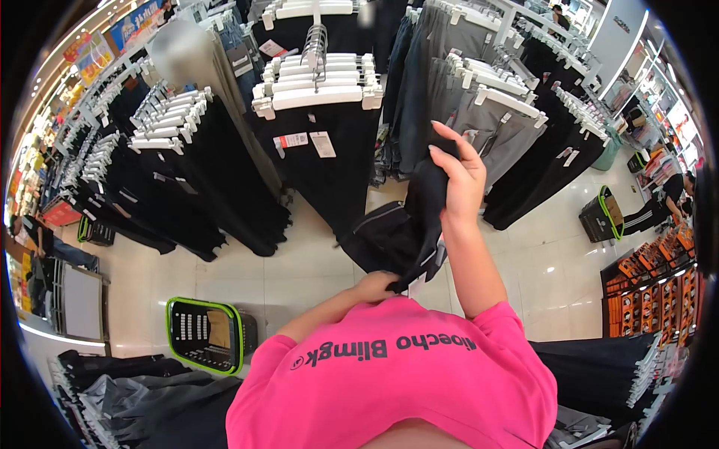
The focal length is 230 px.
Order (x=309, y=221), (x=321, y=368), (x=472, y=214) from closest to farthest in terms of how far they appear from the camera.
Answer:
(x=321, y=368) < (x=472, y=214) < (x=309, y=221)

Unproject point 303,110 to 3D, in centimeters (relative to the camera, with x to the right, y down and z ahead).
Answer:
(-13.7, -26.2, 49.4)

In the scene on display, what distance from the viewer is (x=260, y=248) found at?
1321mm

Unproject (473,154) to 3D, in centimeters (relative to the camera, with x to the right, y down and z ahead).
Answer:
(13.5, -8.0, 24.7)

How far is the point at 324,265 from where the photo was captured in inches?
60.18

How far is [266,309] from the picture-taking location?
140.0cm

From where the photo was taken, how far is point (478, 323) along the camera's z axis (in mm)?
315

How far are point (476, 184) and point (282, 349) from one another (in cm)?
36.1

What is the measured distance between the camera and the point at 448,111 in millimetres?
639

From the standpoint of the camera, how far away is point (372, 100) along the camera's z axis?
0.477 meters

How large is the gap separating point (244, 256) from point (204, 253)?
0.382m

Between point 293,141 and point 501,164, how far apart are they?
748mm

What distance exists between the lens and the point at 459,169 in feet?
0.797

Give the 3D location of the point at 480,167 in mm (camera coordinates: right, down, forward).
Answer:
(145, -65, 249)

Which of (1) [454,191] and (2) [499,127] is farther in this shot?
(2) [499,127]

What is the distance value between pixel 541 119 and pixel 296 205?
1.579 metres

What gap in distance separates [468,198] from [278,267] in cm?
143.0

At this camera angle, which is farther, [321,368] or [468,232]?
[468,232]

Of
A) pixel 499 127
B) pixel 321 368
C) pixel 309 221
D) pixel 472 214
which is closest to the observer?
pixel 321 368

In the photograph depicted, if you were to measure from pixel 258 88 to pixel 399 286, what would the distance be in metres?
0.583

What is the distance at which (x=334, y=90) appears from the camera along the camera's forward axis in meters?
0.447

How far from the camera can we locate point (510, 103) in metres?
0.485

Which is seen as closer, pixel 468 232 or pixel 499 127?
pixel 468 232
